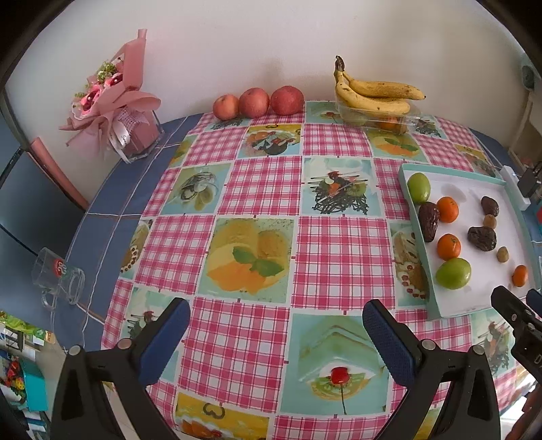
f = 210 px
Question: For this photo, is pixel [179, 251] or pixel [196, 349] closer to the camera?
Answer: pixel [196, 349]

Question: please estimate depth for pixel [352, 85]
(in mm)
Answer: ~316 mm

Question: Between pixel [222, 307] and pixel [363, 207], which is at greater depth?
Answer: pixel [363, 207]

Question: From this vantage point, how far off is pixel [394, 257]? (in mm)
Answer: ~230 mm

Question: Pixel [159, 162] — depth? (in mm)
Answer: ~419 mm

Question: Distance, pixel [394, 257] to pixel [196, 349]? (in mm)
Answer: ~267 mm

